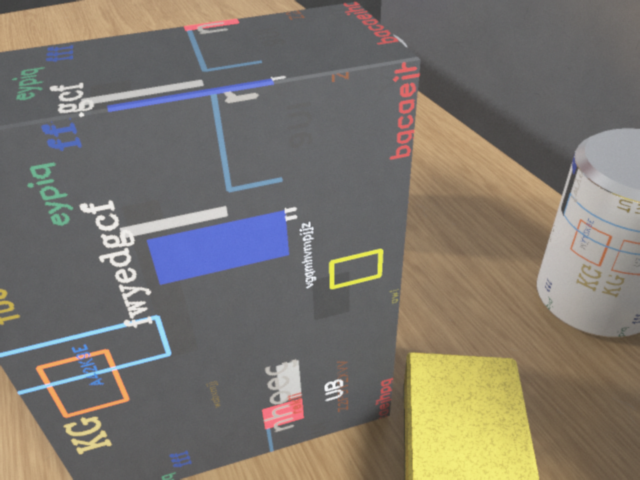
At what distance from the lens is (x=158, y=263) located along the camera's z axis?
20.7cm

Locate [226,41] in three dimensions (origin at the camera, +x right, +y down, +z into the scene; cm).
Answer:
(-3.3, -7.0, 20.3)

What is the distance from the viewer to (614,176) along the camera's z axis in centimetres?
30.3

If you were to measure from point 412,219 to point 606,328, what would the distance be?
0.531ft

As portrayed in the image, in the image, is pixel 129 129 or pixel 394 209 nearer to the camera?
pixel 129 129

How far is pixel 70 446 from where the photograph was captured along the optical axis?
255 millimetres

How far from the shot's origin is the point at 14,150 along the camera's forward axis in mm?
166

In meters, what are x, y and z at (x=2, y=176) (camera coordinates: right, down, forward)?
(-0.093, -0.019, 0.170)

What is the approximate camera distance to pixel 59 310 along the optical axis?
207mm

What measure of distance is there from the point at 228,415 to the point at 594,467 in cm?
19.0

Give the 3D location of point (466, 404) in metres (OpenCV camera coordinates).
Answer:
(0.075, 0.084, 0.294)

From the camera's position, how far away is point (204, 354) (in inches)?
9.63

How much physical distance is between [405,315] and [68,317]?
0.227 meters

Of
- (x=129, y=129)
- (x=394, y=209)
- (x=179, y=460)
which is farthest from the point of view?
(x=179, y=460)

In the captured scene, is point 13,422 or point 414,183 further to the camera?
point 414,183

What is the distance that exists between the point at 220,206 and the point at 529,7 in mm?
731

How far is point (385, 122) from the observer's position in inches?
7.84

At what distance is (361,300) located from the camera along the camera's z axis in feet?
0.833

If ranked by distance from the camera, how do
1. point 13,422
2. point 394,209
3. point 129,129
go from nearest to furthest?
point 129,129, point 394,209, point 13,422

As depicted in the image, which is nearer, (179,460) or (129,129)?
(129,129)

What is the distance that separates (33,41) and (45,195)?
70.4 cm

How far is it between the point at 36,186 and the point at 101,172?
19 mm

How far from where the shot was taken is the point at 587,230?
0.322 metres
